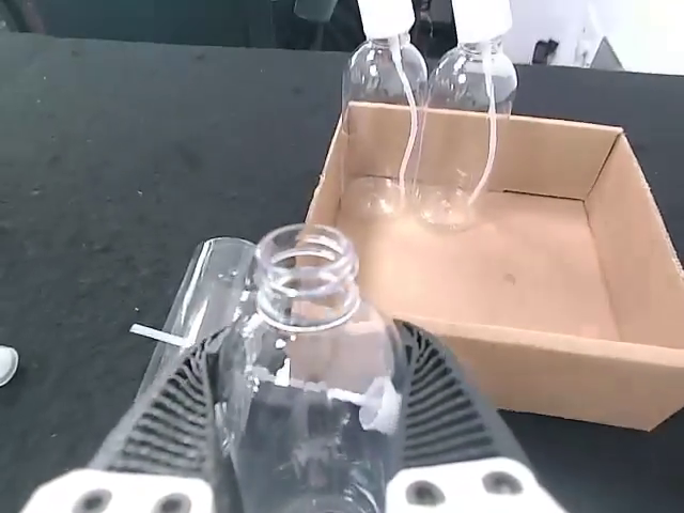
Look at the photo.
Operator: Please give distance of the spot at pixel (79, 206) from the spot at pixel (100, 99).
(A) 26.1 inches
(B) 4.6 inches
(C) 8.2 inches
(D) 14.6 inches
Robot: (B) 4.6 inches
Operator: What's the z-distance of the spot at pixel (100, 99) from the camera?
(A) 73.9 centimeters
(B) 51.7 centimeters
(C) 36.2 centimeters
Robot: (C) 36.2 centimeters
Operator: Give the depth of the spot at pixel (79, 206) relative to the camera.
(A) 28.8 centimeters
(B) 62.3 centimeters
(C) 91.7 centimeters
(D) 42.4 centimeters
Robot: (A) 28.8 centimeters
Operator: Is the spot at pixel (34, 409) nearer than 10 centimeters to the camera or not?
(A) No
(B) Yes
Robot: (A) No
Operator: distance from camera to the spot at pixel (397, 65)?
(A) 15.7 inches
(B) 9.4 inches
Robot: (B) 9.4 inches
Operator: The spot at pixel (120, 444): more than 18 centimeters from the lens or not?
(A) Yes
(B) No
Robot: (B) No
